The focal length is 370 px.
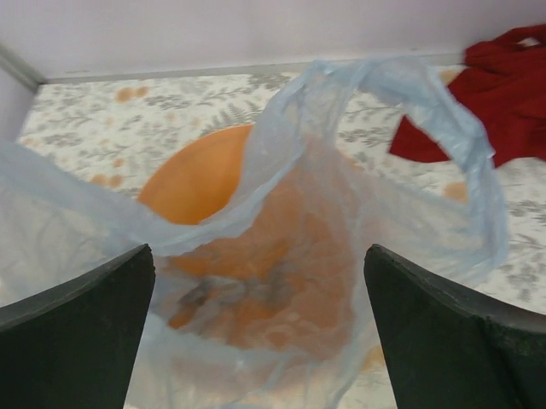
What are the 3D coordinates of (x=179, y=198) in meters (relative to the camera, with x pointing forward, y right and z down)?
(0.374, -0.096, -0.007)

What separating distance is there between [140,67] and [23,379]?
2.587ft

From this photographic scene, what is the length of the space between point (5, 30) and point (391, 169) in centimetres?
77.3

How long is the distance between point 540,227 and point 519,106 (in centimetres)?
16.3

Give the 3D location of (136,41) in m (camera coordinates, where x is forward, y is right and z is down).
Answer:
(0.684, -0.258, -0.307)

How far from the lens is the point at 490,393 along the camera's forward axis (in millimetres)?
69

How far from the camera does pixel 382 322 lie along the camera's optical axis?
128mm

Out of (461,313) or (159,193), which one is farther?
(159,193)

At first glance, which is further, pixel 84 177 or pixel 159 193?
pixel 84 177

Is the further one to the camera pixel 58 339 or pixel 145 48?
pixel 145 48

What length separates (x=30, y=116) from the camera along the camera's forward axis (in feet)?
2.595

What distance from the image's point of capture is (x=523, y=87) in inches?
20.24

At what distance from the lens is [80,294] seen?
3.57 inches

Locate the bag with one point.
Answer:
(322,213)

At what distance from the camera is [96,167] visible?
0.690 meters

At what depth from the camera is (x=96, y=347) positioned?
9.6cm

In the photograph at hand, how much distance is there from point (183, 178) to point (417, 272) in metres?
0.292

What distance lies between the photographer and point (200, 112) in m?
0.686
